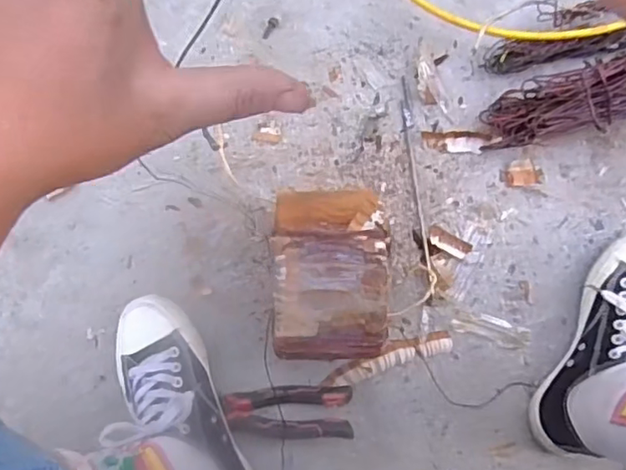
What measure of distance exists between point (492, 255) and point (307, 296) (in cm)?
27.0

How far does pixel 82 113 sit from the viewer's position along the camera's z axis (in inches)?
7.34

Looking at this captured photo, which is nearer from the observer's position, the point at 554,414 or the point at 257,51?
the point at 554,414

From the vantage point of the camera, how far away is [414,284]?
66.2 centimetres

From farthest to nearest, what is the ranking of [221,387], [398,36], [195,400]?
[398,36]
[221,387]
[195,400]

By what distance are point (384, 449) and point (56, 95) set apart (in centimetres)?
54.7

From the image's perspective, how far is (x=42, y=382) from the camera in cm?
62.3

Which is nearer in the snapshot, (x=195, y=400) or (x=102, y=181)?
(x=195, y=400)

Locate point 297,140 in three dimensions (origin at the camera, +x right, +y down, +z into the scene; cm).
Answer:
(-1.8, -11.1, 68.0)

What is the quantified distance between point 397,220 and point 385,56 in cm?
19.6

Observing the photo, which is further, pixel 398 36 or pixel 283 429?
pixel 398 36

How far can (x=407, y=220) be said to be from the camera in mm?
674

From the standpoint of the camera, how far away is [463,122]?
2.261ft

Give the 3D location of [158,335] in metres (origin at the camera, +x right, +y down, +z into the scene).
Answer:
(-0.162, 0.106, 0.603)

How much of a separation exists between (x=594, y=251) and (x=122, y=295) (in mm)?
534

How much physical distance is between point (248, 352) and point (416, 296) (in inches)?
7.73

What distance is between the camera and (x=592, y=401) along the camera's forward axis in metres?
0.57

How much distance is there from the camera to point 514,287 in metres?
0.66

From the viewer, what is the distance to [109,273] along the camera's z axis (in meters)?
0.65

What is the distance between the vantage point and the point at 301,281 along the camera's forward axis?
1.635 ft

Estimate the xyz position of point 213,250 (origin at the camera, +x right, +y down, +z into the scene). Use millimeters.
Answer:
(-114, 18, 663)

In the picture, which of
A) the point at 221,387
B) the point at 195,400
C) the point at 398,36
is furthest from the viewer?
the point at 398,36

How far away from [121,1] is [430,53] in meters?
0.57
